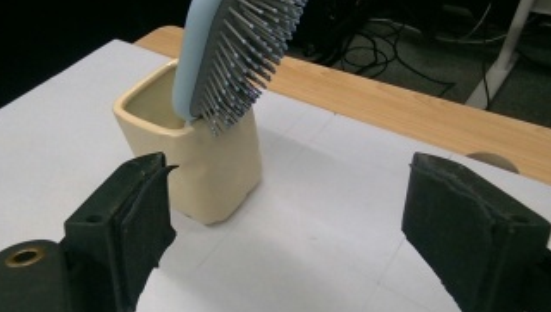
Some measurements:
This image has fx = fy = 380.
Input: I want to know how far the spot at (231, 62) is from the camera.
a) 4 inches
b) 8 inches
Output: b)
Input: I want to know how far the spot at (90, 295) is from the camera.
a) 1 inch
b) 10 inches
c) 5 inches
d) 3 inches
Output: d)
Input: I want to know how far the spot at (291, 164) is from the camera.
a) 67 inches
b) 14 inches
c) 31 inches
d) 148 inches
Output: b)
